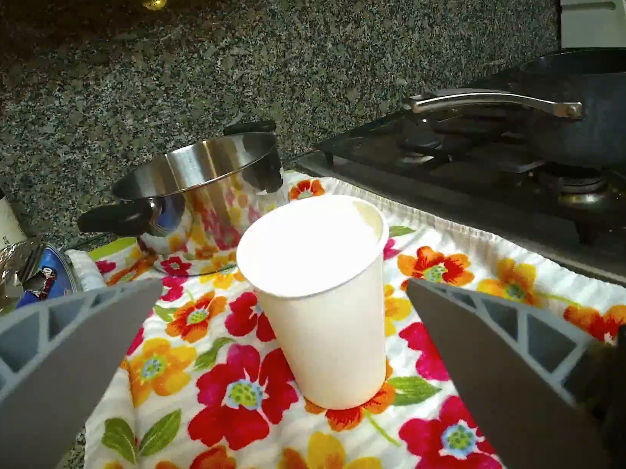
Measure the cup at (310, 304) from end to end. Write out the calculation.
True span ≈ 12.4 cm
Endpoints: (309, 400), (313, 197)
Span in pixels = √((313 - 309)² + (400 - 197)²) = 203 px
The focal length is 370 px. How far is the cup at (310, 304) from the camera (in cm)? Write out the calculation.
Distance = focal length × true span / span in pixels = 370 × 12.4 / 203 = 22.6 cm
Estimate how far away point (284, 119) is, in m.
0.681
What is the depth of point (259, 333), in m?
0.286
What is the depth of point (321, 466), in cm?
17.9
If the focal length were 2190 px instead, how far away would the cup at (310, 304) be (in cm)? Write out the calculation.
Distance = focal length × true span / span in pixels = 2190 × 12.4 / 203 = 133.8 cm
